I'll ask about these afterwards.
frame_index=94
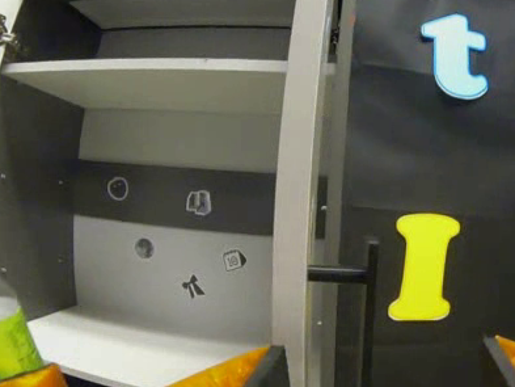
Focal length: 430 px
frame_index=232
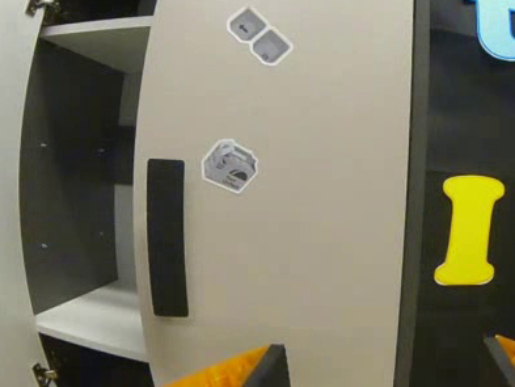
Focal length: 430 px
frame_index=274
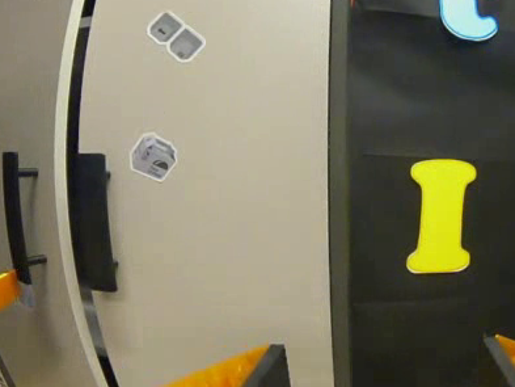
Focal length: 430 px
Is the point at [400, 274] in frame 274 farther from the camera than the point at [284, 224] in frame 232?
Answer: yes
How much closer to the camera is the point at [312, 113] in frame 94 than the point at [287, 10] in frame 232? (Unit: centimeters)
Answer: 19.8 cm
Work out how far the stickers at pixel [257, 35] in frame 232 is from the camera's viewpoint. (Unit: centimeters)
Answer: 38.5 cm
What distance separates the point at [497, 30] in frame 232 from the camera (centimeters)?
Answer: 90.9 cm
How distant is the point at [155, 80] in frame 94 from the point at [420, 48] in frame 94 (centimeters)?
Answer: 78.4 cm
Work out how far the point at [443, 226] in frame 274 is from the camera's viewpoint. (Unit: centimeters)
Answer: 95.8 cm
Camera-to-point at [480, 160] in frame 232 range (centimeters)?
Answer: 94.4 cm
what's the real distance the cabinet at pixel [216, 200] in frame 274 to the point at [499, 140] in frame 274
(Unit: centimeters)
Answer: 86.2 cm
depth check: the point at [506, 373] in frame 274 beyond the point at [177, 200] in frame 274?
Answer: no
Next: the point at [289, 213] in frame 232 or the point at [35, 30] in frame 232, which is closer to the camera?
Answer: the point at [289, 213] in frame 232
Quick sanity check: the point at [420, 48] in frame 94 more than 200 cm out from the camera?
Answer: no
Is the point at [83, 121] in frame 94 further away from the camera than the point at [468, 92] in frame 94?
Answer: no
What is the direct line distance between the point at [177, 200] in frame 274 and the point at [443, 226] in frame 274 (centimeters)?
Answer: 77.3 cm
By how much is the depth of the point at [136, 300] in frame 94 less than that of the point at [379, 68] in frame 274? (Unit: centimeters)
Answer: 12.9 cm
